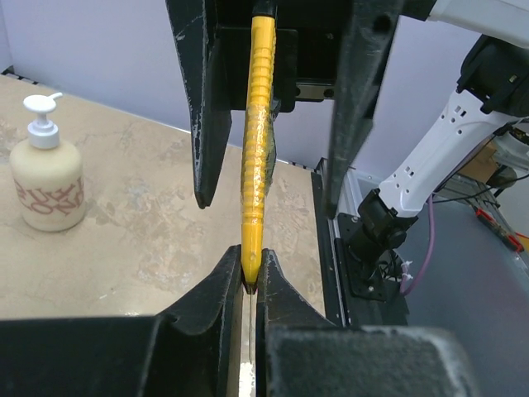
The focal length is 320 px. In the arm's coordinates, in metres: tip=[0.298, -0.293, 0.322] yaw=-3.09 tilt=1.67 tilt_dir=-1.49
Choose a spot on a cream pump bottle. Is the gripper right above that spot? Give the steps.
Cream pump bottle: pixel (46, 165)
Spot straight below the gripper: (252, 254)
Offset right in the image ~ -0.212 m
Offset up in the image ~ 0.221 m
Image right, in the arm's axes = (cos(yaw), sin(yaw)) = (cos(-3.09), sin(-3.09)) = (-0.999, -0.052)
Image up, in the arm's axes = (-sin(yaw), cos(yaw)) = (0.052, -0.999)
Move = offset right * image right + offset up * image up = -0.212 * (-0.999, -0.052) + 0.221 * (0.052, -0.999) = (0.223, -0.210) m
Target = tip + move = (0.298, -0.293) + (0.223, -0.210) = (0.521, -0.503) m
Length of the move = sqrt(0.223**2 + (-0.210)**2) = 0.306 m
Lined up (within 0.02 m)? 0.306 >= 0.02, so no
